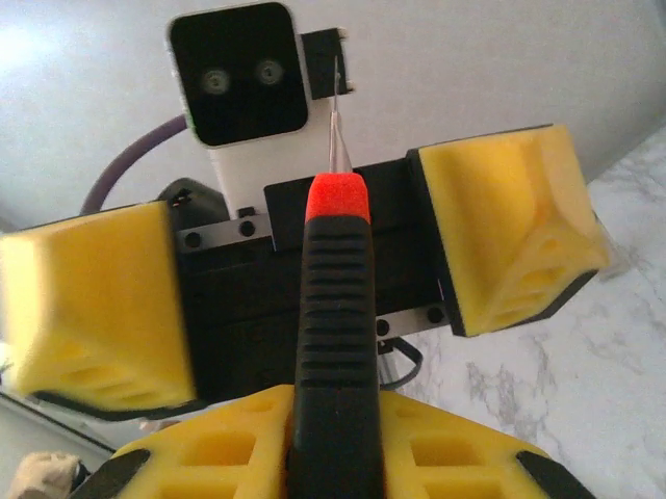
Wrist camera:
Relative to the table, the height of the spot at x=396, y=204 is 0.41 m.
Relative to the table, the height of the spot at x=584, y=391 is 0.00 m.
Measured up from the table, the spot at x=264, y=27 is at 0.48 m.
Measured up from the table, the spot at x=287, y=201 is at 0.44 m.
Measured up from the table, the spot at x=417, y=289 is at 0.39 m.
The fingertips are 0.41 m off the table.
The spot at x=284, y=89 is 0.46 m above the table.
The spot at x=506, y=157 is 0.43 m above the table.
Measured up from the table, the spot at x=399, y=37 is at 0.37 m.
